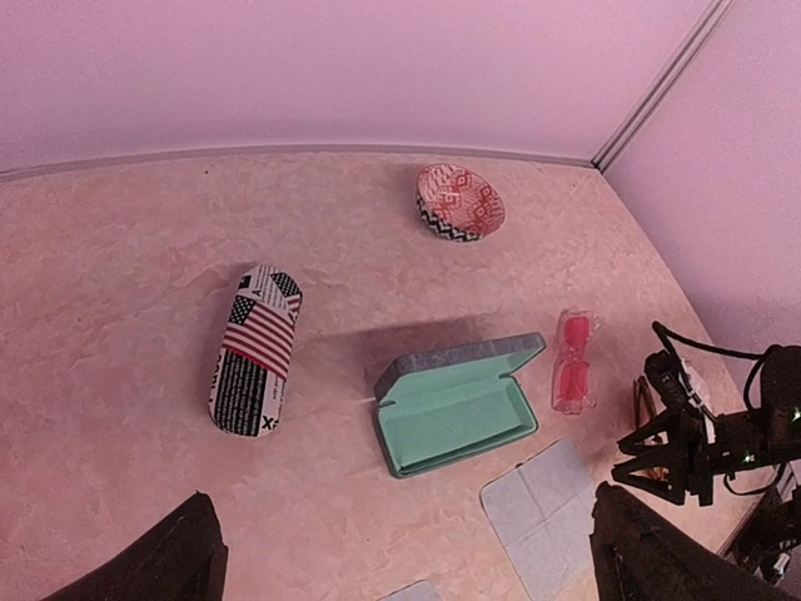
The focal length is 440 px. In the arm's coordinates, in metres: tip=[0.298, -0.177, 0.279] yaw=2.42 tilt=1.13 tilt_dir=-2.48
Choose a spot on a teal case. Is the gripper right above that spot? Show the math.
Teal case: pixel (452, 403)
Spot straight below the gripper: (287, 561)
Offset right in the image ≈ 0.147 m
Offset up in the image ≈ 0.154 m
Image right, in the arm's axes = (cos(yaw), sin(yaw)) = (cos(2.42), sin(2.42)) = (-0.751, 0.661)
Image up, in the arm's axes = (-sin(yaw), cos(yaw)) = (-0.661, -0.751)
Move = offset right * image right + offset up * image up = 0.147 * (-0.751, 0.661) + 0.154 * (-0.661, -0.751) = (-0.212, -0.018) m
Goal = tip + move = (0.298, -0.177) + (-0.212, -0.018) = (0.086, -0.195) m
Distance to move = sqrt((-0.212)^2 + (-0.018)^2) = 0.213 m
Lined up (within 0.02 m)? 0.213 >= 0.02, so no
